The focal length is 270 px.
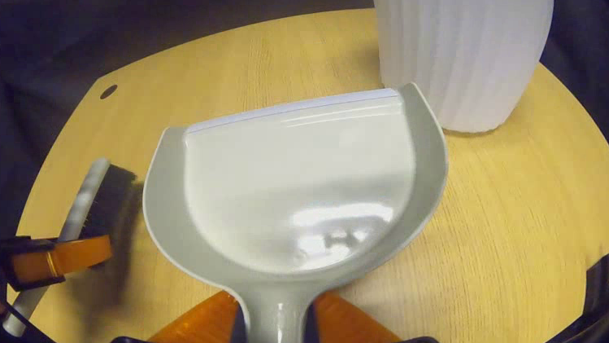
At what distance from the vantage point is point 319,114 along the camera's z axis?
0.175 metres

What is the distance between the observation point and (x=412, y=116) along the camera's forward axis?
0.531 feet

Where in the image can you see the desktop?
[525,217]

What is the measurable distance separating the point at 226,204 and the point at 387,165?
10.3 cm

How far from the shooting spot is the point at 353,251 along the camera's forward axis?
0.464ft

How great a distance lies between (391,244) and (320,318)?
5.5 centimetres

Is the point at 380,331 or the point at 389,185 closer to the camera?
the point at 380,331

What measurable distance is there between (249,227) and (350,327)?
8.9 centimetres

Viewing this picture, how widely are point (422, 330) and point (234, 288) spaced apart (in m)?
0.134

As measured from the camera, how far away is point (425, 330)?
5.52 inches

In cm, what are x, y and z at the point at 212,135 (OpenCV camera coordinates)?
(-6.4, -3.0, 18.0)

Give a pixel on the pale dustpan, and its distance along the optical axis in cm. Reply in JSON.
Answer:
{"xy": [297, 185], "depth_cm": 16.2}

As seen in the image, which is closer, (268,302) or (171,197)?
(268,302)

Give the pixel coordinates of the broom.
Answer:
(96, 200)

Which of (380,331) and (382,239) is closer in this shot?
(380,331)

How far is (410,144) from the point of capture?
0.161 m

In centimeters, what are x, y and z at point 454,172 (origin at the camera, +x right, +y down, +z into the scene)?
(13.1, -0.2, 20.9)

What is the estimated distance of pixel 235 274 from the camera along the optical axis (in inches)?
5.24

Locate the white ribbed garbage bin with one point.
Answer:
(458,21)

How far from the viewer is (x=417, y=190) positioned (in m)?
0.145

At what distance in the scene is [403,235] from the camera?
125 mm
